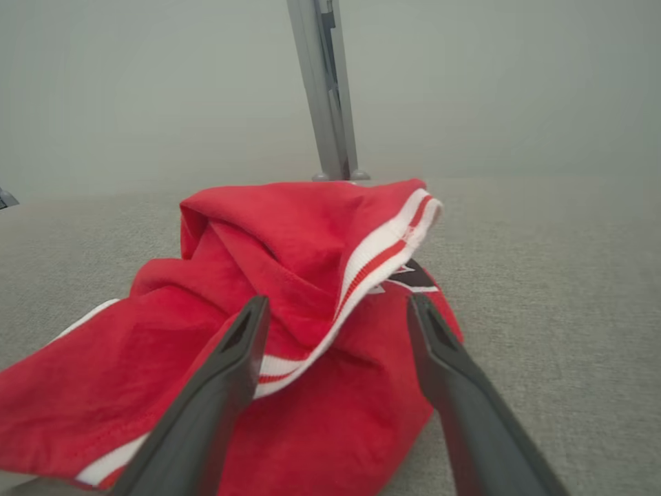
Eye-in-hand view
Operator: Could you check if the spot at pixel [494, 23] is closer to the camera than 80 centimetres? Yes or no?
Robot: Yes
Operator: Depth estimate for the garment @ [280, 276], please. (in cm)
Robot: 11.5
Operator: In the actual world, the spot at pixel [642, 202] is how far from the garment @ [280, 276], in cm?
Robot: 29.7
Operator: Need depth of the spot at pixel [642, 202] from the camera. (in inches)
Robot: 10.1
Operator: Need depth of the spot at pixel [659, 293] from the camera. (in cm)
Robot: 17.9
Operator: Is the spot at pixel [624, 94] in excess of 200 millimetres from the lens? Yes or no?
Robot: Yes
